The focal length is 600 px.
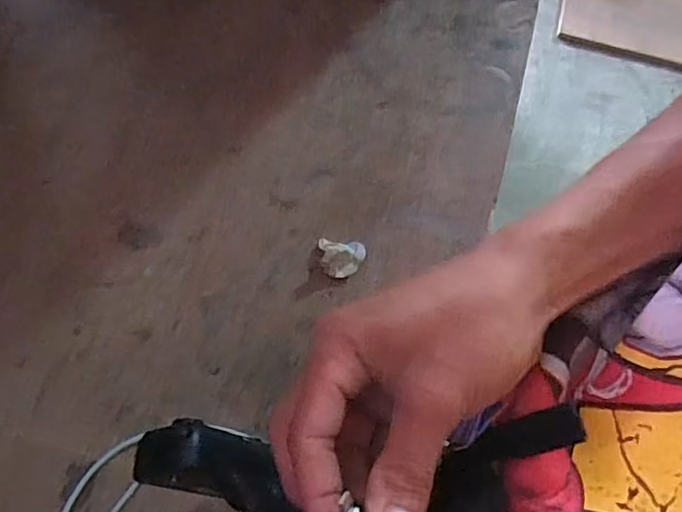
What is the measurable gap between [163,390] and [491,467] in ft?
0.923

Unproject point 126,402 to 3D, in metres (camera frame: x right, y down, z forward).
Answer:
(-0.164, 0.112, 0.461)

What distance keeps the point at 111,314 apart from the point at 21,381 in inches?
3.15

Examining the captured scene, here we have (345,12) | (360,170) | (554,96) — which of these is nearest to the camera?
(360,170)

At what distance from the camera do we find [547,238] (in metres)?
0.259

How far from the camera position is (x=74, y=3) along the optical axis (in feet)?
1.823

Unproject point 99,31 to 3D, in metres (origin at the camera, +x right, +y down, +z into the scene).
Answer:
(-0.221, -0.206, 0.552)

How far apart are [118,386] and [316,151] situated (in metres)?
0.249

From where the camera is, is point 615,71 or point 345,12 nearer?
point 345,12

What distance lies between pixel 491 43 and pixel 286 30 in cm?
19.2

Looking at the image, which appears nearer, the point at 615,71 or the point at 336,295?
the point at 336,295

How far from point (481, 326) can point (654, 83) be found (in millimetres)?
1591

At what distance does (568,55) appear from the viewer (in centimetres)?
156.5

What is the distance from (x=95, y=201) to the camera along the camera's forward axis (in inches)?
20.00

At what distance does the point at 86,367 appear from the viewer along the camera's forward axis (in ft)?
1.529

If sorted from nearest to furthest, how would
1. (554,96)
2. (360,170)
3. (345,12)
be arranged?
(360,170) < (345,12) < (554,96)

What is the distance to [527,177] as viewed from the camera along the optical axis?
1480 millimetres

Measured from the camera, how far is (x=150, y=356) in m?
0.471

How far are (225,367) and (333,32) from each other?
12.68 inches

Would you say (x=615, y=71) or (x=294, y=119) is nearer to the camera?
(x=294, y=119)

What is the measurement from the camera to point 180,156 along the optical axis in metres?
0.522

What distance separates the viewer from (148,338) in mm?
475

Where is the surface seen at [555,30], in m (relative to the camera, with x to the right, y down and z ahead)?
(0.565, -0.593, 1.586)
